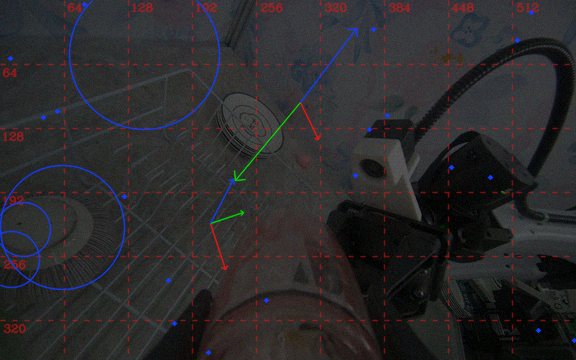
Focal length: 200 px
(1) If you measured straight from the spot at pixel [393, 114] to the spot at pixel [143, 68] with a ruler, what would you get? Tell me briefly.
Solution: 0.647 m
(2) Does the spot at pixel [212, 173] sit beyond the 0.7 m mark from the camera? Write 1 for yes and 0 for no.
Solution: 0
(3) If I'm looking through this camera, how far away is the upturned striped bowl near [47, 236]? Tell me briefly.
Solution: Close to 0.188 m.
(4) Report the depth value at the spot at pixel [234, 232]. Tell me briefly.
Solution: About 0.393 m from the camera.
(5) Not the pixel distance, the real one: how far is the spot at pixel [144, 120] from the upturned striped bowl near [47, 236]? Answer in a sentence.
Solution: It's about 0.257 m.
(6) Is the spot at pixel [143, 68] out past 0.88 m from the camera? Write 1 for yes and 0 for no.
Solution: 0
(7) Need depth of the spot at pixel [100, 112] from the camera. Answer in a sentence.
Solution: The camera is 0.344 m from the spot at pixel [100, 112].
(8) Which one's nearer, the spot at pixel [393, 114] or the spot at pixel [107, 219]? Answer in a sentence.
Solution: The nearer one is the spot at pixel [107, 219].
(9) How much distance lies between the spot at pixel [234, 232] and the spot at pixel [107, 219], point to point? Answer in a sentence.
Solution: That's roughly 0.196 m.
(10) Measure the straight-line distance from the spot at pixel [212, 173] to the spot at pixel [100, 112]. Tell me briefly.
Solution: About 0.206 m apart.
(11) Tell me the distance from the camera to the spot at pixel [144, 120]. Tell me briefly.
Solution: Depth: 0.385 m.
